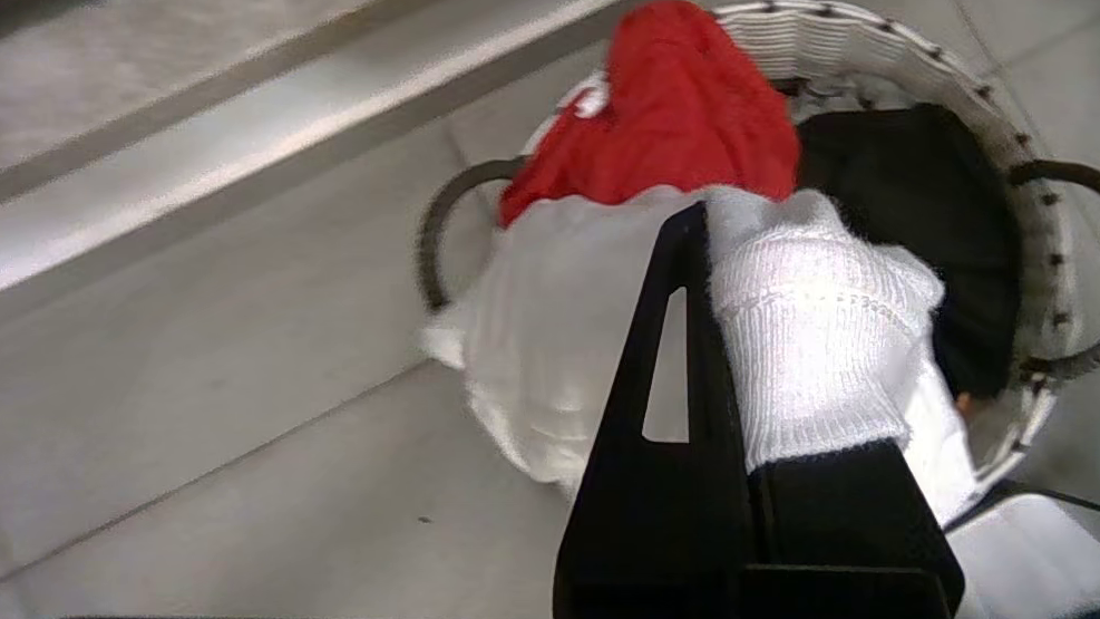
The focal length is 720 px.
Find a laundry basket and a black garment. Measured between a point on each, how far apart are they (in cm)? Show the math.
Laundry basket: at (806, 38), depth ≈ 51.7 cm
Black garment: at (901, 166), depth ≈ 48.0 cm
Offset across the image ≈ 11.1 cm
Depth offset = 51.7 - 48.0 = 3.7 cm
Total distance = sqrt(offset across the image^2 + depth offset^2) = sqrt(11.1^2 + 3.7^2) = 11.7 cm
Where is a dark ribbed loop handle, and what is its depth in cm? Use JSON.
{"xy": [1069, 367], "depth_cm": 43.5}
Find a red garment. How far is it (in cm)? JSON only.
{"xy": [692, 129], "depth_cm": 42.9}
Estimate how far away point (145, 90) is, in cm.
52.8
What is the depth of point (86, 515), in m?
0.752
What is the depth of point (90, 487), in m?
0.756
